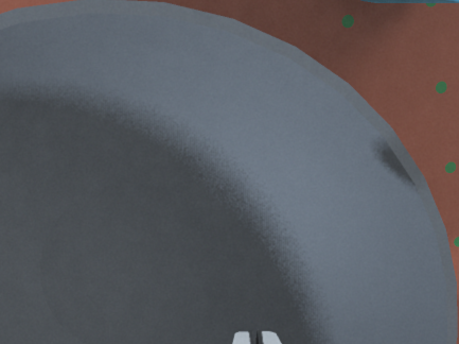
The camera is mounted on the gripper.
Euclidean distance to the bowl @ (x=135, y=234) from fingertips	3 inches
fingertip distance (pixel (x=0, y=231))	4 inches
